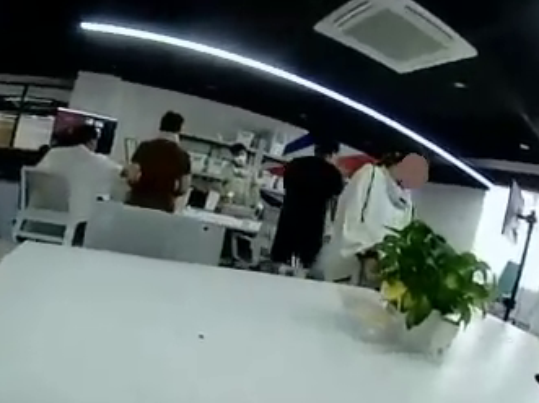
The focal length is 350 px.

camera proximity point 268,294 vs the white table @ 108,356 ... white table @ 108,356
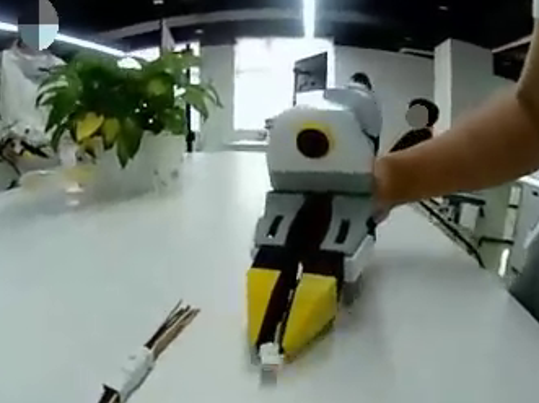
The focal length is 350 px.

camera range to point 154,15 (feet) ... 16
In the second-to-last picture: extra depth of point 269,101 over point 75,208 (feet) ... 11
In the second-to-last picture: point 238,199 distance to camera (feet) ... 15
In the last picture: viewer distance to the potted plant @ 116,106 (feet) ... 2
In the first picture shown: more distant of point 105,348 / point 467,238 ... point 467,238
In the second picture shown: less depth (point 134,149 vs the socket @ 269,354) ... socket @ 269,354
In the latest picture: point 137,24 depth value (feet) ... 16
